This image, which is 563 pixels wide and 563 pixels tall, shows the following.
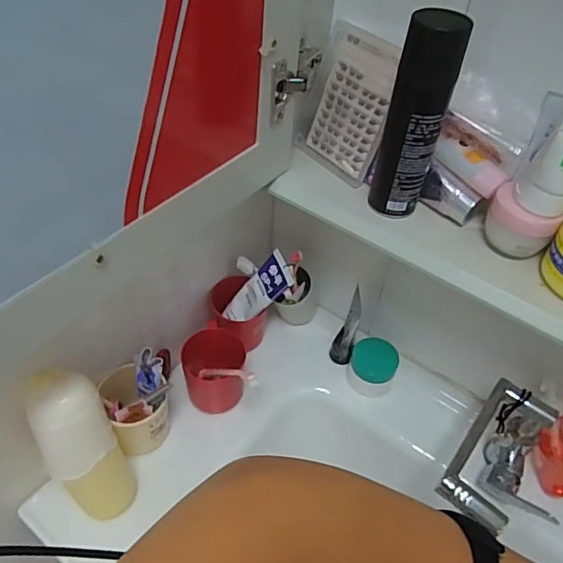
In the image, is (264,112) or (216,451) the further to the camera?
(216,451)

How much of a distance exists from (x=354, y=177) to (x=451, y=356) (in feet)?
1.121

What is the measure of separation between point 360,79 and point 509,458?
501 mm

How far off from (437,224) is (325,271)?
287 millimetres

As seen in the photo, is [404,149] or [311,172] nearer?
[404,149]

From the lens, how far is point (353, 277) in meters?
0.769

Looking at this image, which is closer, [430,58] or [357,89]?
[430,58]

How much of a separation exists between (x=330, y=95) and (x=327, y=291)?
0.335m

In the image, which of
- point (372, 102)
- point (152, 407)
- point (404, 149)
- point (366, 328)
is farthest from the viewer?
point (366, 328)

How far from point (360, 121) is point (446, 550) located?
41.5cm

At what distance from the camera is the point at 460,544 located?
10.14 inches

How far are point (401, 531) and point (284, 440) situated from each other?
0.474m

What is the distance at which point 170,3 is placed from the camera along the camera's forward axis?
0.321 metres

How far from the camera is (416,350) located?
75.8 centimetres

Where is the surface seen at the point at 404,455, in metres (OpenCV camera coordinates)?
(0.170, 0.242, 0.686)

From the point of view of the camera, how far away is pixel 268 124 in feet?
1.573

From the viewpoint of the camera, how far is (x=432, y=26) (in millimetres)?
387

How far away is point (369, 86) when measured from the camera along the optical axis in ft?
1.688

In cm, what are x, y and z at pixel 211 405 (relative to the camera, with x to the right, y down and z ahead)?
(-9.9, 17.5, 69.8)

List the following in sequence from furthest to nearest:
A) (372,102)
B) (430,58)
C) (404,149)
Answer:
(372,102), (404,149), (430,58)

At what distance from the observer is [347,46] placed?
52.1cm

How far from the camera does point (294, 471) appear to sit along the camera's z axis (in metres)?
0.244

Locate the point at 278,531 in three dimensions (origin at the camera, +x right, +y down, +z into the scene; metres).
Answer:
(-0.001, 0.105, 0.208)
